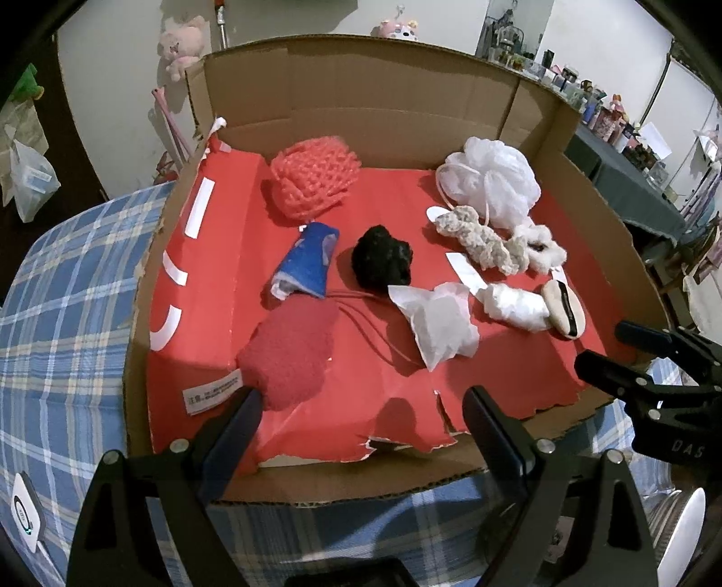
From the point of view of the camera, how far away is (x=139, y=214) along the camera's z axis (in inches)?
8.12

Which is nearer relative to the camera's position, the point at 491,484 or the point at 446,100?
the point at 491,484

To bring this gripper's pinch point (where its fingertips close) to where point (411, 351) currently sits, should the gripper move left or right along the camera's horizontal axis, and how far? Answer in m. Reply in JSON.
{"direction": "right", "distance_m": 0.030}

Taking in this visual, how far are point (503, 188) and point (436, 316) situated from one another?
0.14m

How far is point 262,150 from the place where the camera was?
21.1cm

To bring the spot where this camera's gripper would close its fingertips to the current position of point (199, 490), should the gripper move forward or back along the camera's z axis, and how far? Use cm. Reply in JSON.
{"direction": "back", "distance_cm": 7.7}

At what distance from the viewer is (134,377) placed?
8.3 centimetres

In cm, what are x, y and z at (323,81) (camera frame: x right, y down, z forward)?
(-3.1, -18.9, 16.5)

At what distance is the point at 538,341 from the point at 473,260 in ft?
0.27

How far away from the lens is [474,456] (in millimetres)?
112

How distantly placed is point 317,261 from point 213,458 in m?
0.12

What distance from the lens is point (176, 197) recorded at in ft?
0.42

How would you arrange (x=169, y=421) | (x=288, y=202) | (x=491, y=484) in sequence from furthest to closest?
(x=288, y=202)
(x=491, y=484)
(x=169, y=421)

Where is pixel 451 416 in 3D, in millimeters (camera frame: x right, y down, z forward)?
(51, 59, 144)

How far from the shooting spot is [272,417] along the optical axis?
0.14 meters

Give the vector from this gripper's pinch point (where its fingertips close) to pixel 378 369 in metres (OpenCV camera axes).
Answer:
(0.010, -0.002, 0.028)

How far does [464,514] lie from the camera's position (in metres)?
0.12

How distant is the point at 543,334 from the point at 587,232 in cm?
13.8

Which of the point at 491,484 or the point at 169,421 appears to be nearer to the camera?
the point at 169,421

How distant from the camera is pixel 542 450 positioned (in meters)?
0.06

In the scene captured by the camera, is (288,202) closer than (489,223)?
Yes

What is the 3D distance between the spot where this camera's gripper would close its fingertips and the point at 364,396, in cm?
2.3

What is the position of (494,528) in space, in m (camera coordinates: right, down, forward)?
(0.079, 0.128, 0.113)

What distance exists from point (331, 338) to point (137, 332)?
0.10 meters

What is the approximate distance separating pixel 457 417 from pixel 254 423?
10.8 cm

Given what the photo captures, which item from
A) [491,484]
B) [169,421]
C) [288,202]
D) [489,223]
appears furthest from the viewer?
[489,223]

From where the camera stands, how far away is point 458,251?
210 millimetres
